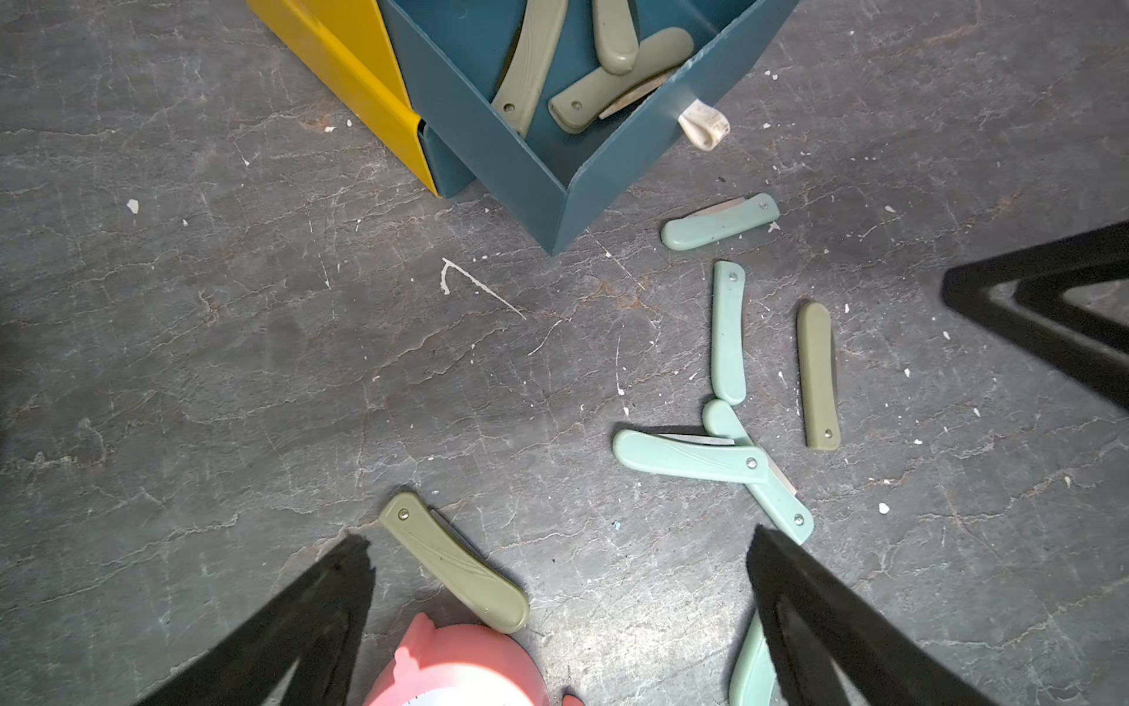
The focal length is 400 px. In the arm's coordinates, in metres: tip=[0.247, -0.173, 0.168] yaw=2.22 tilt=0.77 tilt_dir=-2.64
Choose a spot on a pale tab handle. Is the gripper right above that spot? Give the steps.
Pale tab handle: pixel (703, 123)
Going straight down, the gripper lands at: (528, 502)
Gap right in the picture ≈ 0.074 m
Gap up in the picture ≈ 0.166 m
Picture right, in the arm's axes = (cos(yaw), sin(yaw)) = (cos(2.22), sin(2.22)) = (-0.605, 0.797)
Picture up, in the arm's axes = (-sin(yaw), cos(yaw)) = (-0.797, -0.605)
Move = gap right × picture right + gap up × picture up = 0.074 × (-0.605, 0.797) + 0.166 × (-0.797, -0.605) = (-0.177, -0.041) m
Goal = tip + move = (0.247, -0.173) + (-0.177, -0.041) = (0.070, -0.214) m
Length of the move = √((-0.177)² + (-0.041)²) = 0.182 m
Lined up (within 0.02 m)? 0.182 ≥ 0.02, so no
